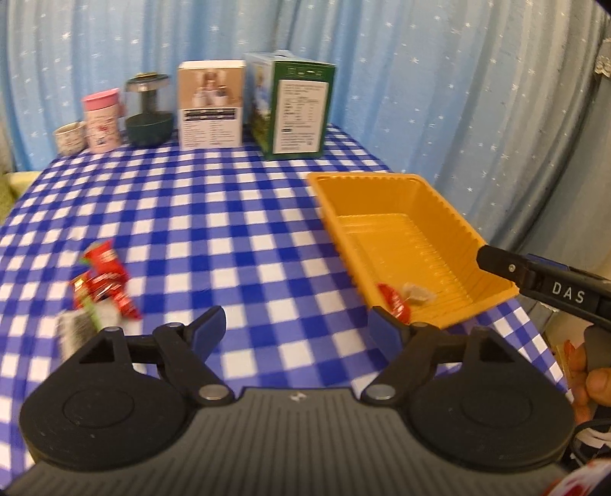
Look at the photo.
(1) I'm wondering how far the spot at pixel (525, 274) is from the spot at pixel (199, 277).
A. 58.5cm B. 16.8cm C. 31.3cm D. 9.0cm
Solution: C
(2) What's the camera's distance to the orange plastic tray seen at (386, 198)?
A. 9.7cm B. 20.7cm C. 94.8cm D. 44.3cm
Solution: D
(3) The dark jar seen at (149, 111) is how far from the camera?
A. 52.9cm B. 25.8cm C. 75.7cm D. 36.9cm
Solution: A
(4) Which is nearer to the camera, would you say: the pink tumbler seen at (101, 120) or the spot at pixel (430, 218)?
A. the pink tumbler seen at (101, 120) B. the spot at pixel (430, 218)
Solution: B
(5) distance from camera to the spot at pixel (373, 146)?
A. 54.9cm B. 90.7cm
Solution: B
(6) When you look at this picture and think about how far things are from the camera, which would you say is nearer, the green carton seen at (294, 105) or the spot at pixel (199, 277)?
A. the green carton seen at (294, 105) B. the spot at pixel (199, 277)
Solution: B
(7) Is the spot at pixel (57, 286) farther from the camera than the small cup seen at (70, 138), or is it the other way around?
A. the small cup seen at (70, 138) B. the spot at pixel (57, 286)
Solution: A
